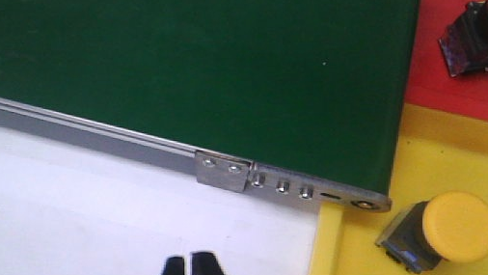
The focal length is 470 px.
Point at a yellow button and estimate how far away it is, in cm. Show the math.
Position in the image: (458, 222)
Opposite edges: (460, 192), (460, 261)
Size in the image = 261 - 192 = 69 px
Real size: about 3.6 cm
Distance from the camera = focal length * real size / size in the image = 470 * 3.6 / 69 = 24.5 cm
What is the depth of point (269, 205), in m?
0.336
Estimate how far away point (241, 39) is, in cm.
29.5
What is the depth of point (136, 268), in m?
0.327
